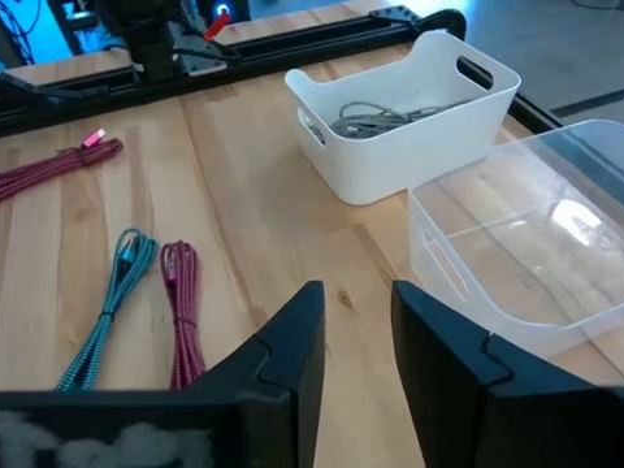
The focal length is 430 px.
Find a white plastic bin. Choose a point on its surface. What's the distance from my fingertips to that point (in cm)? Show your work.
Where the fingertips would meet: at (368, 304), depth ≈ 10.9 cm
White plastic bin: at (373, 167), depth ≈ 35.8 cm
Forward = object depth - fingertip depth = 35.8 - 10.9 = 24.9 cm
Right of the fingertips ≈ 2.9 cm
Down from the fingertips ≈ -7.3 cm
Total distance = √(forward² + right² + down²) = √(24.9² + 2.9² + (-7.3)²) = 26.1 cm
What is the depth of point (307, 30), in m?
0.606
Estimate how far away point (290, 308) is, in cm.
8.8
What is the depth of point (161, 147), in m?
0.469
